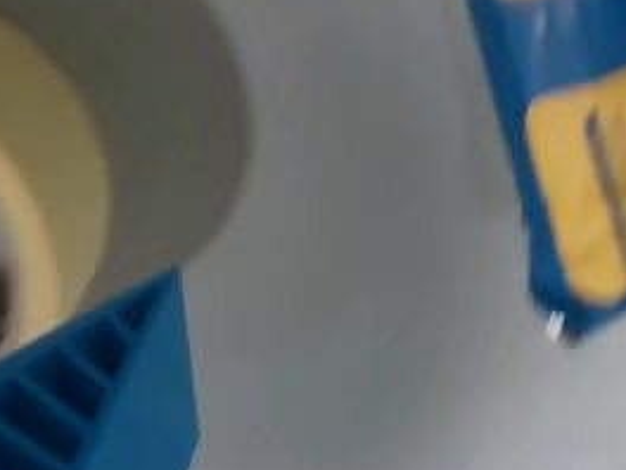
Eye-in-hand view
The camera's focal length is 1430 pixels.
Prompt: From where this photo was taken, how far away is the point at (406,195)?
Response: 336 millimetres.

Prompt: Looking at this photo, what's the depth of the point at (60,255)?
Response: 303 millimetres.

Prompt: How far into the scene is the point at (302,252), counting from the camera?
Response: 344 millimetres.

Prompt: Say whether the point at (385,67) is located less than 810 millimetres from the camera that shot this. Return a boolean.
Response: True

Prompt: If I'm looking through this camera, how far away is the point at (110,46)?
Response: 330 millimetres.

